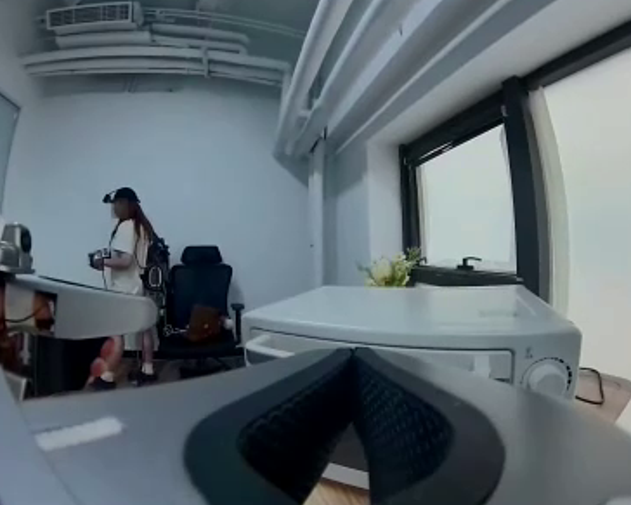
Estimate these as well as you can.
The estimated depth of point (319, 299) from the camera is 0.46 m.
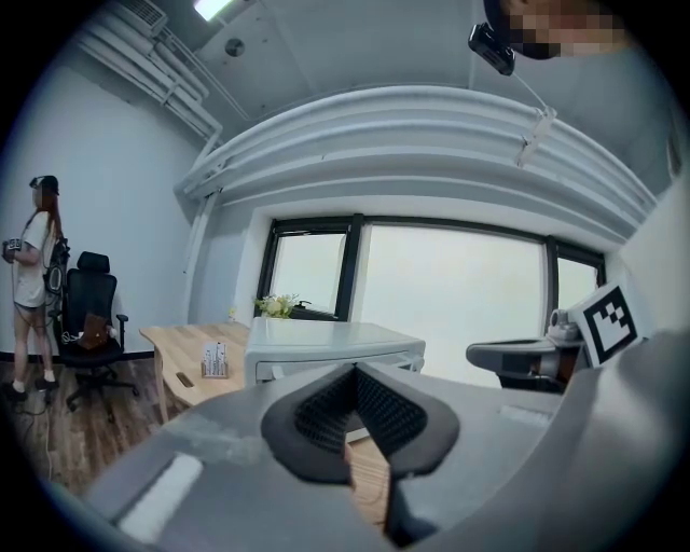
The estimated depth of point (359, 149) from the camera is 0.82 m.
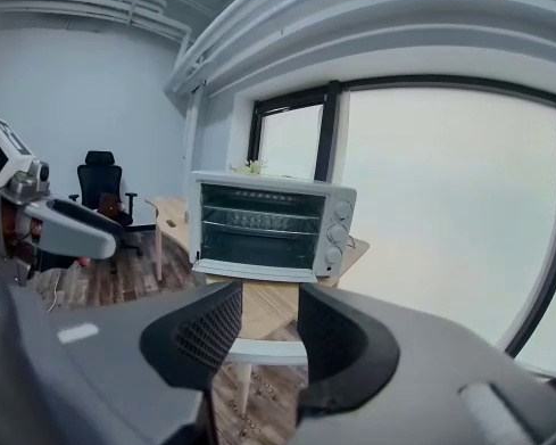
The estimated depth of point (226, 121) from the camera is 1.50 m.
